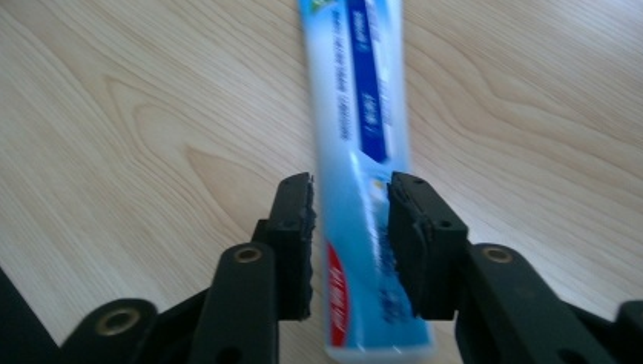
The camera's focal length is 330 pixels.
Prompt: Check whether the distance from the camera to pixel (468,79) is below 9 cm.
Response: no

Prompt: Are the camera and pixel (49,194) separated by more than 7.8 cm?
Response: yes

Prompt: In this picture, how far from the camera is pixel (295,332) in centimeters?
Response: 14.3 cm

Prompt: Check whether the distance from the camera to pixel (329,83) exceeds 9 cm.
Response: yes

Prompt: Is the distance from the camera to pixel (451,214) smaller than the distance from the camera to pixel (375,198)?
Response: yes

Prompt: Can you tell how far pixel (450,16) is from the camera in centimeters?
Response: 18.5 cm

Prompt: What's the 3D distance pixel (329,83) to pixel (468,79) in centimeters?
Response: 7.7 cm

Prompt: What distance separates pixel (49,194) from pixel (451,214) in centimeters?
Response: 19.5 cm

